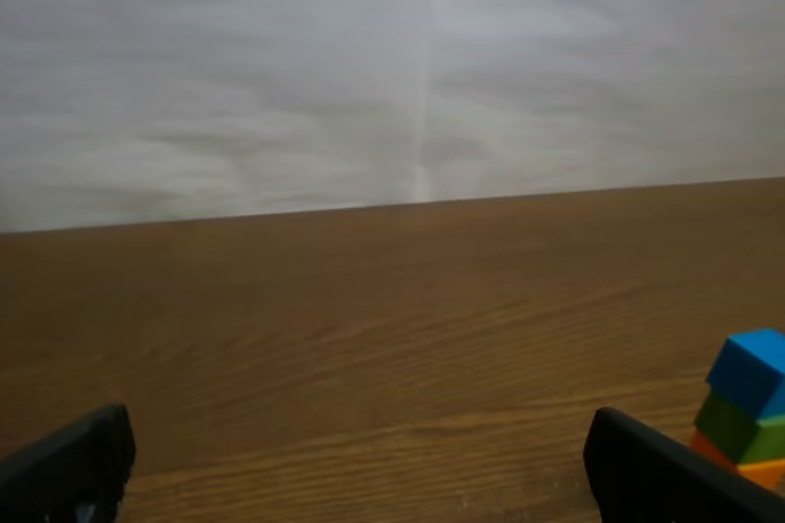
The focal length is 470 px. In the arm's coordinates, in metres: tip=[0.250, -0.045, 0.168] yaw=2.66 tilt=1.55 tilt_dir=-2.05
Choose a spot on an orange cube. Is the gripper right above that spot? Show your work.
Orange cube: at (766, 471)
Going straight down, the gripper lands: below the picture
Error right in the picture ≈ 0.193 m
Error up in the picture ≈ 0.094 m
Picture right, in the arm's axes = (cos(yaw), sin(yaw)) = (cos(2.66), sin(2.66)) = (-0.886, 0.463)
Picture up, in the arm's axes = (-sin(yaw), cos(yaw)) = (-0.463, -0.886)
Move = error right · picture right + error up · picture up = 0.193 · (-0.886, 0.463) + 0.094 · (-0.463, -0.886) = (-0.215, 0.006) m
Goal = tip + move = (0.250, -0.045) + (-0.215, 0.006) = (0.035, -0.039) m
Distance to move = √((-0.215)² + 0.006²) = 0.215 m
Lined up (within 0.02 m)? 0.215 ≥ 0.02, so no
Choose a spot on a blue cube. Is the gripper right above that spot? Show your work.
Blue cube: at (766, 371)
Going straight down, the gripper lands: below the picture
Error right in the picture ≈ 0.177 m
Error up in the picture ≈ 0.102 m
Picture right, in the arm's axes = (cos(yaw), sin(yaw)) = (cos(2.66), sin(2.66)) = (-0.886, 0.463)
Picture up, in the arm's axes = (-sin(yaw), cos(yaw)) = (-0.463, -0.886)
Move = error right · picture right + error up · picture up = 0.177 · (-0.886, 0.463) + 0.102 · (-0.463, -0.886) = (-0.204, -0.008) m
Goal = tip + move = (0.250, -0.045) + (-0.204, -0.008) = (0.046, -0.053) m
Distance to move = √((-0.204)² + (-0.008)²) = 0.204 m
Lined up (within 0.02 m)? 0.204 ≥ 0.02, so no
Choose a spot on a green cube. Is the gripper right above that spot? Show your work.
Green cube: at (752, 430)
Going straight down, the gripper lands: below the picture
Error right in the picture ≈ 0.179 m
Error up in the picture ≈ 0.097 m
Picture right, in the arm's axes = (cos(yaw), sin(yaw)) = (cos(2.66), sin(2.66)) = (-0.886, 0.463)
Picture up, in the arm's axes = (-sin(yaw), cos(yaw)) = (-0.463, -0.886)
Move = error right · picture right + error up · picture up = 0.179 · (-0.886, 0.463) + 0.097 · (-0.463, -0.886) = (-0.204, -0.003) m
Goal = tip + move = (0.250, -0.045) + (-0.204, -0.003) = (0.046, -0.048) m
Distance to move = √((-0.204)² + (-0.003)²) = 0.204 m
Lined up (within 0.02 m)? 0.204 ≥ 0.02, so no
